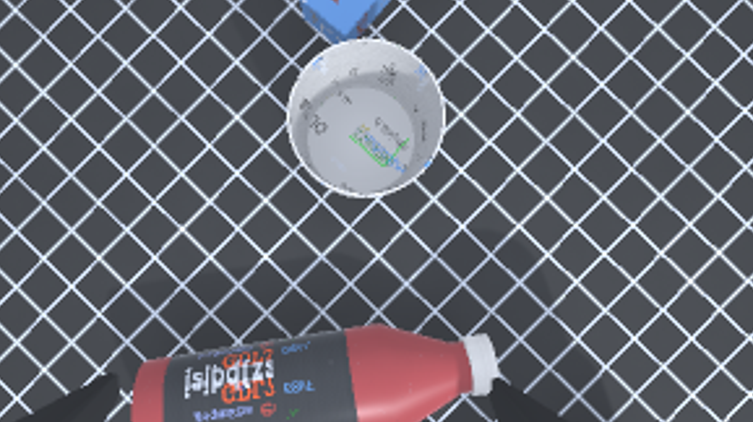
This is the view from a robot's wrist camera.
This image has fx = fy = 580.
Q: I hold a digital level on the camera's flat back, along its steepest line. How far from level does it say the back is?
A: 3°
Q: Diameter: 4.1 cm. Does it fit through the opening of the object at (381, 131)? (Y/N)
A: Y
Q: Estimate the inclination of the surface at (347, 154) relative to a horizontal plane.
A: 0°
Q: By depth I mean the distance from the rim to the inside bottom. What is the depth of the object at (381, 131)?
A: 7.5 cm
